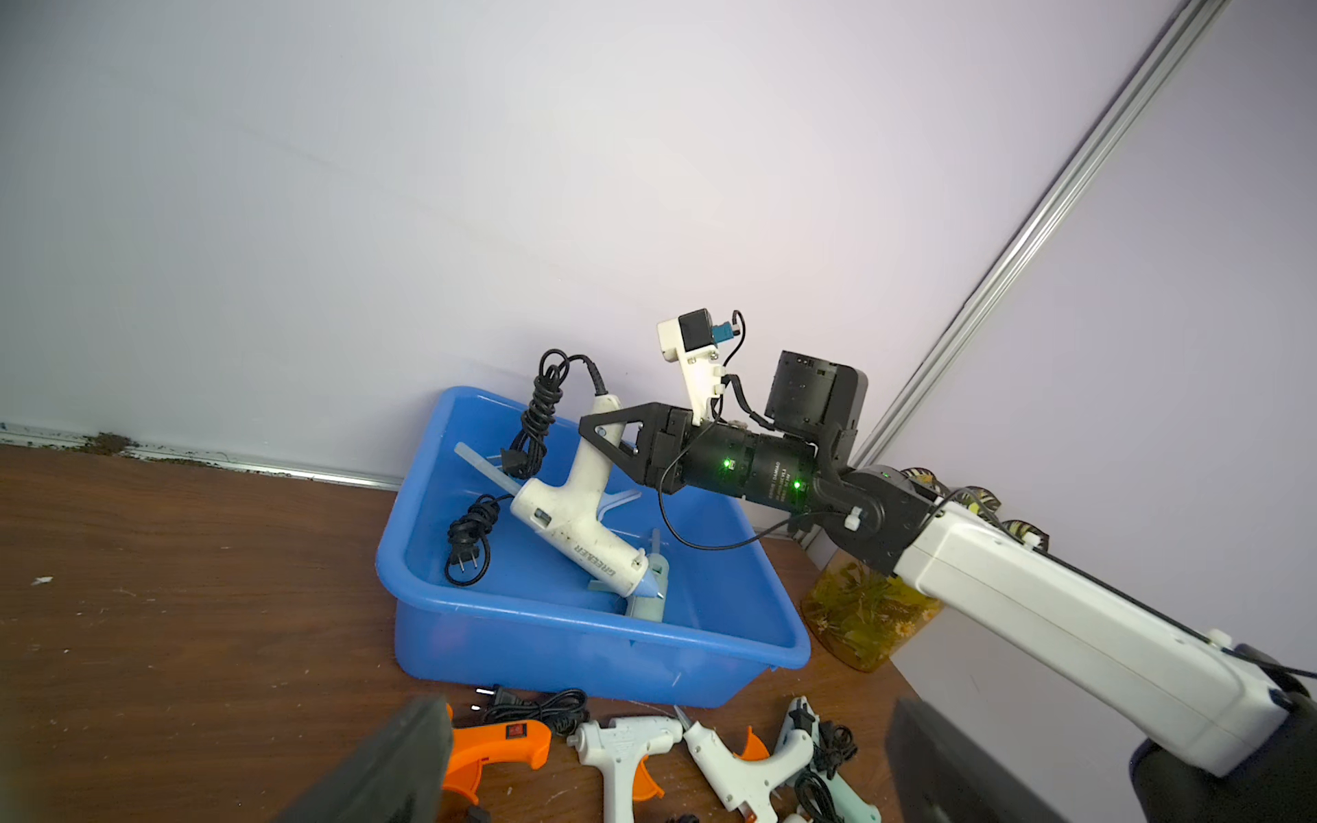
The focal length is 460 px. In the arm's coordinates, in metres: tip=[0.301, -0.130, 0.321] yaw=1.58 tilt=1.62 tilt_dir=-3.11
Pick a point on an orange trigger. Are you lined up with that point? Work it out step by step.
Orange trigger: pixel (647, 790)
Where the gripper would land if lowered straight down: below the picture
Offset right in the picture ≈ 0.132 m
Offset up in the picture ≈ 0.179 m
Picture right, in the arm's axes = (cos(yaw), sin(yaw)) = (cos(1.58), sin(1.58)) = (-0.009, 1.000)
Picture up, in the arm's axes = (-sin(yaw), cos(yaw)) = (-1.000, -0.009)
Move = offset right · picture right + offset up · picture up = 0.132 · (-0.009, 1.000) + 0.179 · (-1.000, -0.009) = (-0.180, 0.130) m
Target = tip + move = (0.301, -0.130) + (-0.180, 0.130) = (0.121, 0.000) m
Distance to move = √((-0.180)² + 0.130²) = 0.222 m
Lined up (within 0.02 m)? 0.222 ≥ 0.02, so no
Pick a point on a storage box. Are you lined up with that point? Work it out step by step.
Storage box: pixel (523, 629)
Where the gripper would land if lowered straight down: below the picture
Offset right in the picture ≈ -0.014 m
Offset up in the picture ≈ 0.204 m
Picture right, in the arm's axes = (cos(yaw), sin(yaw)) = (cos(1.58), sin(1.58)) = (-0.009, 1.000)
Picture up, in the arm's axes = (-sin(yaw), cos(yaw)) = (-1.000, -0.009)
Move = offset right · picture right + offset up · picture up = -0.014 · (-0.009, 1.000) + 0.204 · (-1.000, -0.009) = (-0.204, -0.016) m
Target = tip + move = (0.301, -0.130) + (-0.204, -0.016) = (0.097, -0.146) m
Distance to move = √((-0.204)² + (-0.016)²) = 0.205 m
Lined up (within 0.02 m)? 0.205 ≥ 0.02, so no
